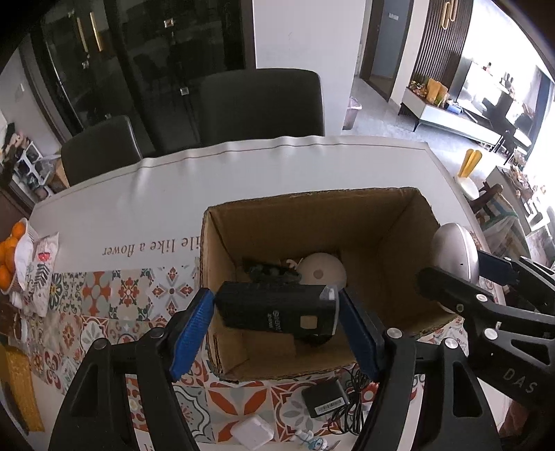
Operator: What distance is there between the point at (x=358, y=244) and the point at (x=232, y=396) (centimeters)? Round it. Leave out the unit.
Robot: 29
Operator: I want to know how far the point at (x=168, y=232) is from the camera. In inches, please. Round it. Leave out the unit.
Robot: 14
